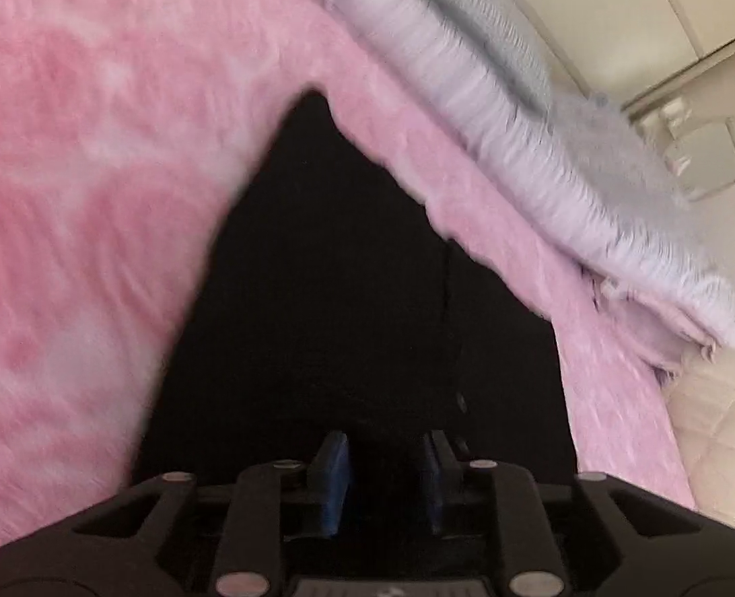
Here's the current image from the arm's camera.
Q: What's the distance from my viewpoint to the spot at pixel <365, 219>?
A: 38.5 cm
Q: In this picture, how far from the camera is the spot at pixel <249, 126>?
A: 35.2 cm
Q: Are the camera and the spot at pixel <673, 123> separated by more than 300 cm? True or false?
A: False
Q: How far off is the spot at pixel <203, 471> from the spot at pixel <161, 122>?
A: 21.4 cm
